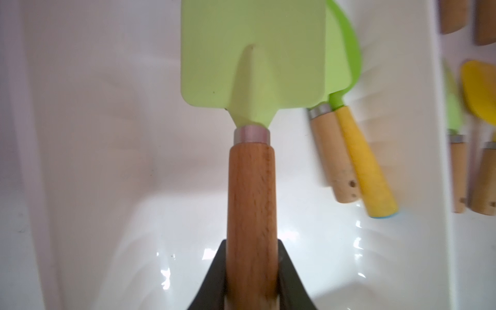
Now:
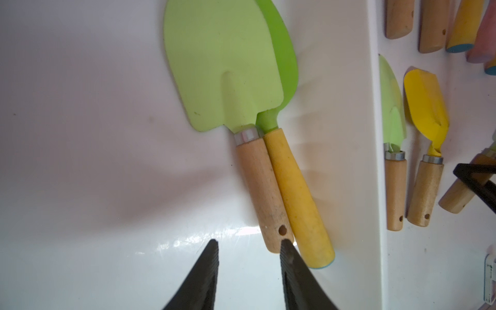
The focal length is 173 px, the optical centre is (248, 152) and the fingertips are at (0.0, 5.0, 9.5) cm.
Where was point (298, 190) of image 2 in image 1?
[365, 152]
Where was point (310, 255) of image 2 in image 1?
[376, 206]
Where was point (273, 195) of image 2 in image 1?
[344, 155]
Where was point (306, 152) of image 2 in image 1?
[370, 126]
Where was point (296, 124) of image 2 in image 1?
[361, 104]
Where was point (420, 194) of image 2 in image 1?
[484, 181]
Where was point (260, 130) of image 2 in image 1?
[331, 106]
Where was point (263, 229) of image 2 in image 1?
[334, 183]
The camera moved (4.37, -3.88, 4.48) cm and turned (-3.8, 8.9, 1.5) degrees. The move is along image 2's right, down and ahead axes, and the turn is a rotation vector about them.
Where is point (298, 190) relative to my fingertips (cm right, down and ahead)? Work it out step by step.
In image 1: (365, 152)
Lens distortion: small, but non-square pixels can throw off triangulation
Depth ~ 12.7 cm
Right of the camera ~ 3.7 cm
Down from the camera ~ 2.6 cm
Offset = (right, down, depth) - fingertips = (3.7, 2.6, 12.7) - (0.0, 5.0, 9.5) = (3.7, -2.4, 3.2) cm
Is that point where the fingertips would close? no
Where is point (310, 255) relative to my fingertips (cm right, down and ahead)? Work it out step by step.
In image 1: (376, 206)
Lens distortion: small
Corrected for the turn = (376, 206) rotated by (3.8, -8.9, -1.5) degrees = (338, 187)
Disparity in y = 187 - 255 = -68 px
Pixels from centre = 187 - 152 = 35 px
Depth = (focal length * move down - pixels from centre * move ahead) / disparity = (173 * (-3.88) - 35 * 4.48) / (-68) = (-671.24 - 156.8) / (-68) = -828.04 / (-68) = 12.2 cm
Right of the camera ~ 4.4 cm
Down from the camera ~ 6.8 cm
Offset = (right, down, depth) - fingertips = (4.4, 6.8, 12.2) - (0.0, 5.0, 9.5) = (4.4, 1.8, 2.7) cm
Is that point where the fingertips would close? no
